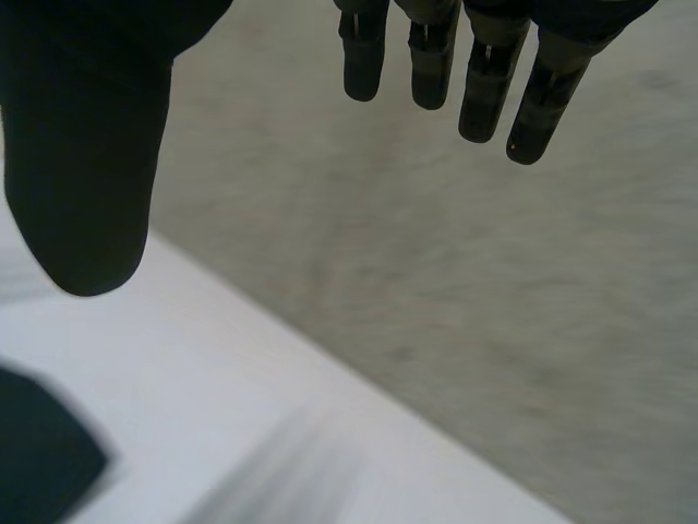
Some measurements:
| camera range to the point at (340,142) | 66.7cm. |
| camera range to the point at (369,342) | 68.1cm. |
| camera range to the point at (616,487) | 58.9cm. |
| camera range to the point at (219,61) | 72.0cm. |
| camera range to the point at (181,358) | 51.1cm. |
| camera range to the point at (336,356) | 70.0cm. |
